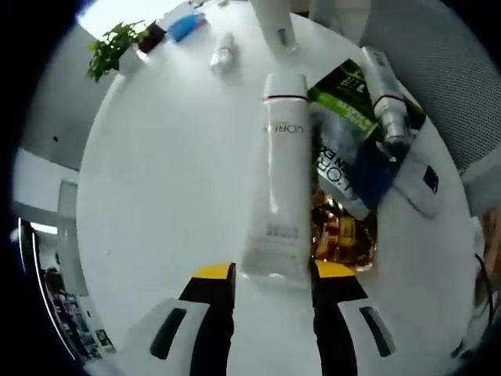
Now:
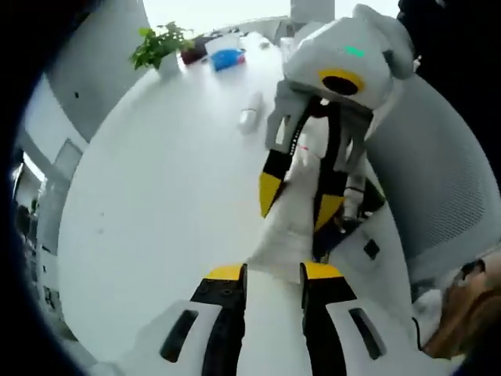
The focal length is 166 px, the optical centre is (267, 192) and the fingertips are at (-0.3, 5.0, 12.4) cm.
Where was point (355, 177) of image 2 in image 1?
[385, 80]
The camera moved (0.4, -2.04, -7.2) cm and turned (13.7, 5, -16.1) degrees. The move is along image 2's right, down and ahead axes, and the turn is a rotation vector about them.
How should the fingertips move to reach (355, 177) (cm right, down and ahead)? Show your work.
Match in image 1: (385, 80)
Lens distortion: too large to triangulate
Depth by eye ~ 19.6 cm
Right of the camera ~ 11.5 cm
Down from the camera ~ -2.0 cm
From the fingertips = (right, down, depth) - fingertips = (11.5, -2.0, 19.6) - (-0.3, 5.0, 12.4) = (11.8, -7.0, 7.2) cm
If I closed now, would that point be between the fingertips? no
